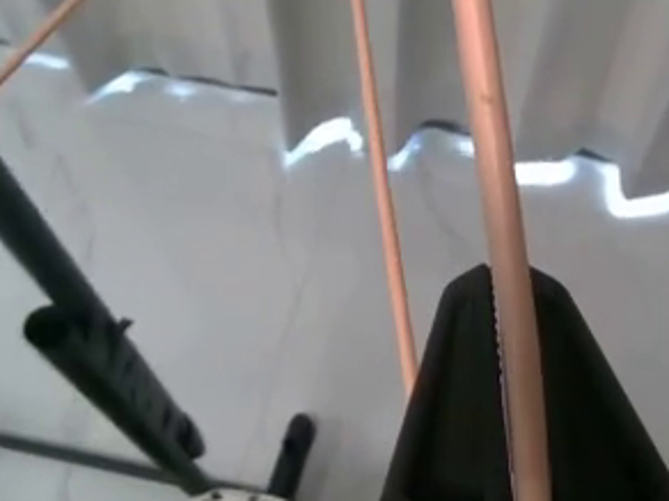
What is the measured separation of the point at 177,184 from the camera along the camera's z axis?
1348 mm

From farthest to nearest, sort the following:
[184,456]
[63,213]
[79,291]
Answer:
1. [63,213]
2. [184,456]
3. [79,291]

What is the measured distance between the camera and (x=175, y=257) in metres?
1.282

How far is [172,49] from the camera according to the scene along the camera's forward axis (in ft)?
4.545

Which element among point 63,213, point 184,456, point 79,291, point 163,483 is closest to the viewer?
point 79,291

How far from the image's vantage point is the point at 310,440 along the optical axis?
1.100m

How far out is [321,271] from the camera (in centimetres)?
125.9

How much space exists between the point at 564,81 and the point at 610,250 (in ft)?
0.988

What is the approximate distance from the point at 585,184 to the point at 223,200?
0.641 metres

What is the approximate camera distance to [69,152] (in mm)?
1386

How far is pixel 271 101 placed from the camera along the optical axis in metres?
1.426

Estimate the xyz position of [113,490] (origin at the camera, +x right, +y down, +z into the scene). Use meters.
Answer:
(-0.316, 0.348, 1.093)

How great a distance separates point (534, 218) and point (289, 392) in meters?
0.519

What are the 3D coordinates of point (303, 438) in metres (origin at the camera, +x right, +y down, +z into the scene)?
(-0.045, 0.276, 1.090)

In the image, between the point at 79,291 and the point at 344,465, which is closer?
the point at 79,291

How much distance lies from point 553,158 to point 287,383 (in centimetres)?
61.4

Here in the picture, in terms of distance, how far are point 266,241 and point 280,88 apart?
0.253 metres

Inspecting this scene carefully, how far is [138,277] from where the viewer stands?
126.6 cm

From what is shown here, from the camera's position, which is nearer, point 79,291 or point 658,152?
point 79,291

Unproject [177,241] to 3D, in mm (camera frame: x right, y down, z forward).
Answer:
(-260, -13, 1296)

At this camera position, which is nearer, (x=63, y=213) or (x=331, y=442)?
(x=331, y=442)

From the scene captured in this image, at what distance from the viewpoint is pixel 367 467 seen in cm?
109.2

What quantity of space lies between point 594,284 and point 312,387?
50.3cm
